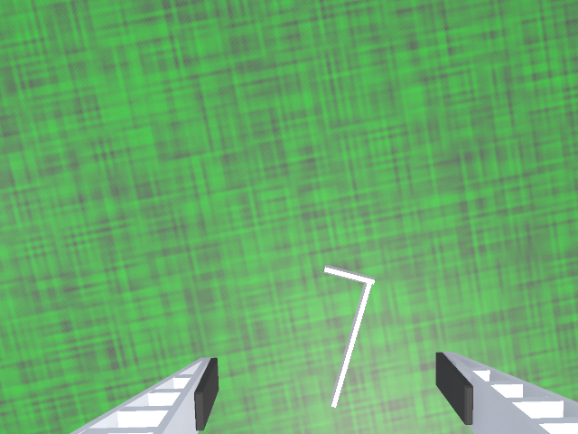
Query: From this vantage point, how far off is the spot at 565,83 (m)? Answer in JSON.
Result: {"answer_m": 0.150}
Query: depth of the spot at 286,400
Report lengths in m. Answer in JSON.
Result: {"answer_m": 0.156}
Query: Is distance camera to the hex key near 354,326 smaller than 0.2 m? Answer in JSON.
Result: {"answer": true}
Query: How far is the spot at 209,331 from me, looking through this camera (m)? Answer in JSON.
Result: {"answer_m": 0.153}
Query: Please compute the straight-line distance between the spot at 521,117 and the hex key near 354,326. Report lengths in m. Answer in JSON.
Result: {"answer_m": 0.104}
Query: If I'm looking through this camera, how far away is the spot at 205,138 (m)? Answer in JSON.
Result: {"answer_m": 0.147}
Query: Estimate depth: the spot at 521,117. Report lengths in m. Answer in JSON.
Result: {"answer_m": 0.150}
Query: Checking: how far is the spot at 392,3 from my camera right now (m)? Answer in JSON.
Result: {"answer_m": 0.145}
